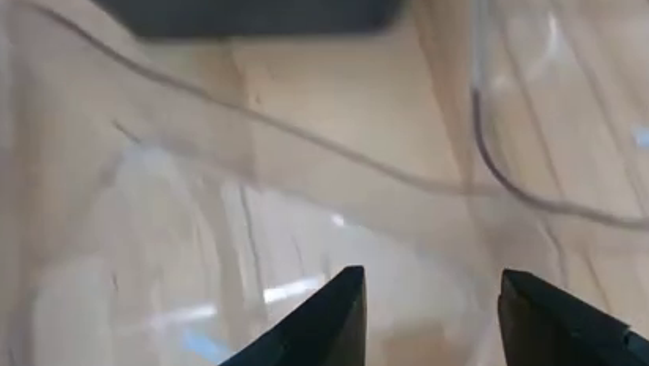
Q: Is pixel (219, 227) or pixel (29, 37) the nearer one?
A: pixel (219, 227)
Q: does pixel (49, 26) sit closer to the lens than pixel (183, 0) does
A: no
Q: Now find how far pixel (364, 164) is from pixel (49, 26).
A: approximately 229 mm
Q: how far away is pixel (555, 32) from pixel (120, 35)
A: approximately 274 mm
